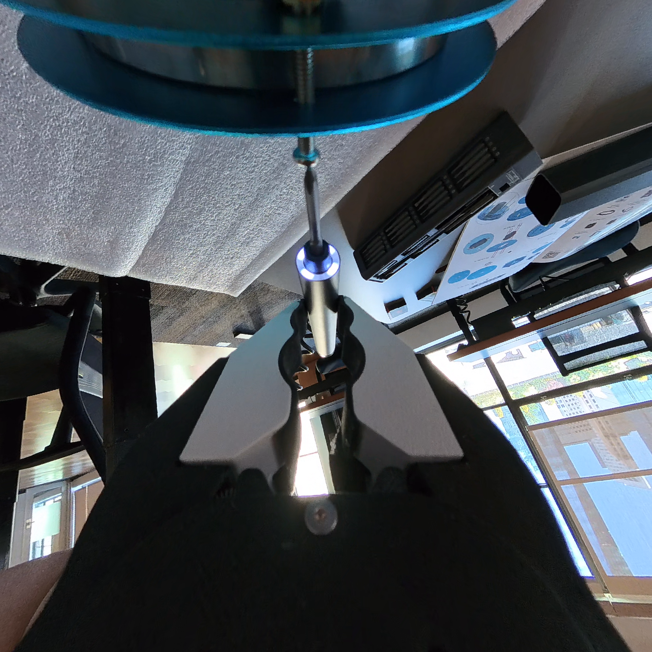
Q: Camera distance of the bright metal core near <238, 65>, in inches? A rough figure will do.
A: ~2 in
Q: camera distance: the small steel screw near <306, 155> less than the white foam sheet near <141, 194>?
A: yep
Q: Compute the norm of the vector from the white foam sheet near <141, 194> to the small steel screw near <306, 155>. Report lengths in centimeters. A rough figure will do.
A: ~17 cm
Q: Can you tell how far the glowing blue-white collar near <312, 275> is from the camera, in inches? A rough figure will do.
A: ~4 in
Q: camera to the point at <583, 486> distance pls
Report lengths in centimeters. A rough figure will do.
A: ~243 cm
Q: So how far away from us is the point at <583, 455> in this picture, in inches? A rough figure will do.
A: ~97 in
